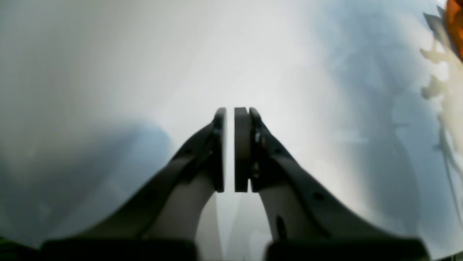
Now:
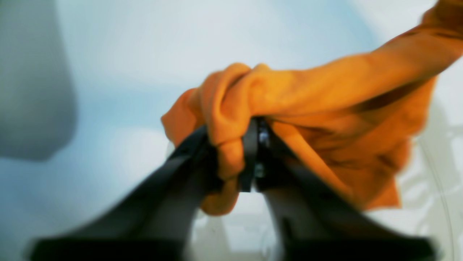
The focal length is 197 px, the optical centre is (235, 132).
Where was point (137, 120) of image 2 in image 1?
out of view
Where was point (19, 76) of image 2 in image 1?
out of view
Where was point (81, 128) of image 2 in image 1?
out of view
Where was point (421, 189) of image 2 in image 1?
out of view
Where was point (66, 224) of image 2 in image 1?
out of view
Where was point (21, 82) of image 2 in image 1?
out of view
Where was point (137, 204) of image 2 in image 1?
on the gripper
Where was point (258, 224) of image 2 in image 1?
[358, 40]
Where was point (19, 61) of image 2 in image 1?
out of view
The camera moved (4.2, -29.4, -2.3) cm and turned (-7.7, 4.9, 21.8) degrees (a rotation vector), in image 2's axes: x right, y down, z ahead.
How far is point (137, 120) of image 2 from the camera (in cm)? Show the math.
Match in image 1: out of view, so can't triangulate
Estimated depth ≈ 25.5 cm
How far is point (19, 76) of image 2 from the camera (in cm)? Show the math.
Match in image 1: out of view, so can't triangulate
Estimated depth ≈ 25.9 cm
